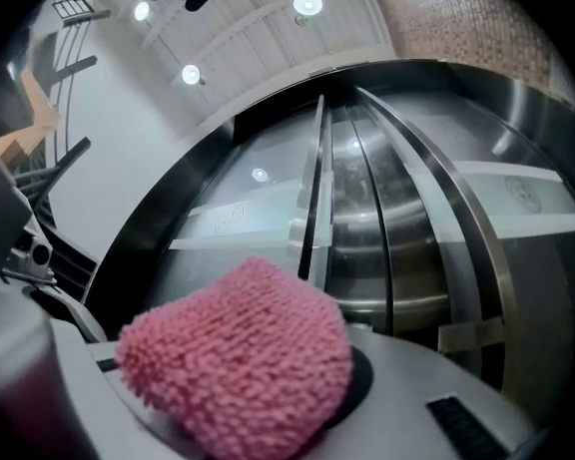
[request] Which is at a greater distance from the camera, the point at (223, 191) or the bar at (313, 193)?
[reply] point at (223, 191)
